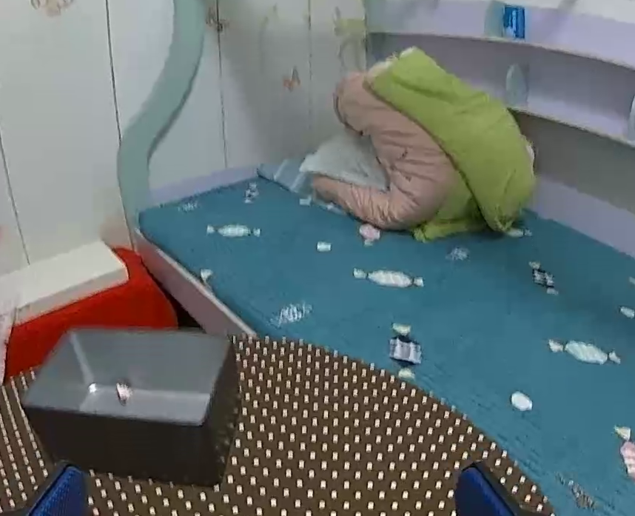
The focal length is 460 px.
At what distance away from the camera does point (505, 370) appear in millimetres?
811

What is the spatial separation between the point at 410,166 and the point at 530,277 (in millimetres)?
452

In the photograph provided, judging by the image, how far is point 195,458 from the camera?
0.266 meters

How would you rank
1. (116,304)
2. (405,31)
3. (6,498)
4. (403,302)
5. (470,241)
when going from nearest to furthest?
(6,498), (403,302), (116,304), (470,241), (405,31)

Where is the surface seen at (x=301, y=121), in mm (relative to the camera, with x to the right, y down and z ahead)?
(-56, -573, 1850)

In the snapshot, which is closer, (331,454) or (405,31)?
(331,454)

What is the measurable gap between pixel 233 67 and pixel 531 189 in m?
1.106

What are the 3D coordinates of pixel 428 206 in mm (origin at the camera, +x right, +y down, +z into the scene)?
(318, -155, 1292)

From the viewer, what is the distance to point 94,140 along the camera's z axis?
53.43 inches

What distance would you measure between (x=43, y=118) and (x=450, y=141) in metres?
1.232

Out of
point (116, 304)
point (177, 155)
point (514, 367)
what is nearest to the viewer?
point (514, 367)

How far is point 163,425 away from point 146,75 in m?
1.436

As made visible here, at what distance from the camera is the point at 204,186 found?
1.676m

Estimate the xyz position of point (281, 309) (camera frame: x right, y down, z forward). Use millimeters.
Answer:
(-79, 113, 998)

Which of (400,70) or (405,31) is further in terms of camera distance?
(405,31)

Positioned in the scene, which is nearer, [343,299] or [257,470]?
[257,470]

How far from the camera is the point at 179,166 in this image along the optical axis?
1586mm

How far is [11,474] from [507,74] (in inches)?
64.96

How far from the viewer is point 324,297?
3.438 ft

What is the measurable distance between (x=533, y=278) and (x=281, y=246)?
0.702m

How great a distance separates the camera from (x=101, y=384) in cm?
36.1

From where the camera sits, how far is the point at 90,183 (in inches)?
55.10

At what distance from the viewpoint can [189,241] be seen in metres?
1.317
